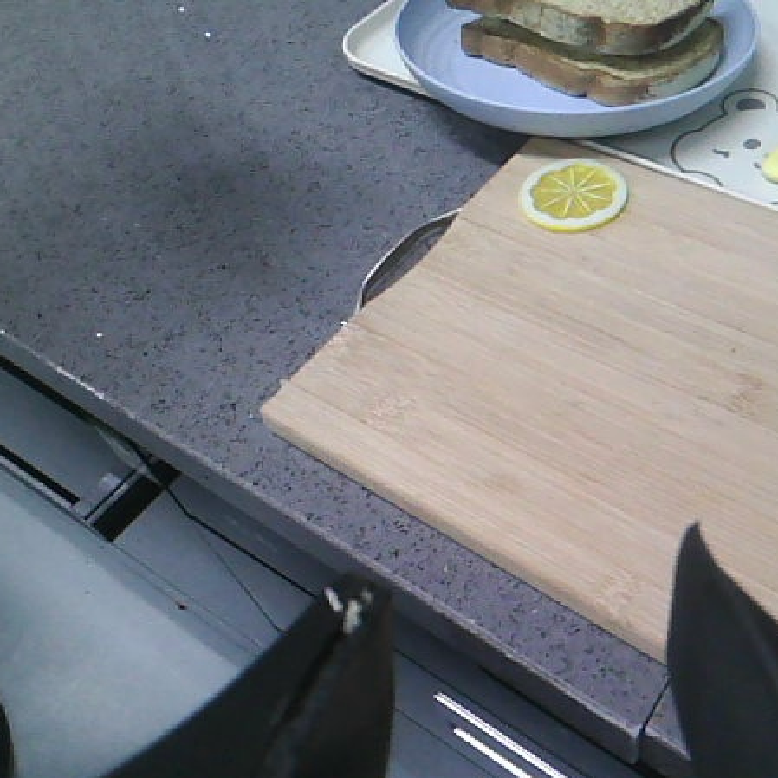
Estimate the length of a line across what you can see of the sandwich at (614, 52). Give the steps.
Physical size ≈ 15.7 cm
Opposite edges: (466, 52), (719, 52)
Size in the image = 719 - 466 = 253 px
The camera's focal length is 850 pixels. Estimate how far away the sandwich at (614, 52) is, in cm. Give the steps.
Distance from the camera = focal length * physical size / size in the image = 850 * 15.7 / 253 = 52.7 cm
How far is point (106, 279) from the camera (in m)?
0.484
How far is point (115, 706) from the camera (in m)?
1.195
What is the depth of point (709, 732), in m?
0.088
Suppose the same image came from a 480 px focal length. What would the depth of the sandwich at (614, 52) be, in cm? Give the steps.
Distance from the camera = focal length * physical size / size in the image = 480 * 15.7 / 253 = 29.8 cm
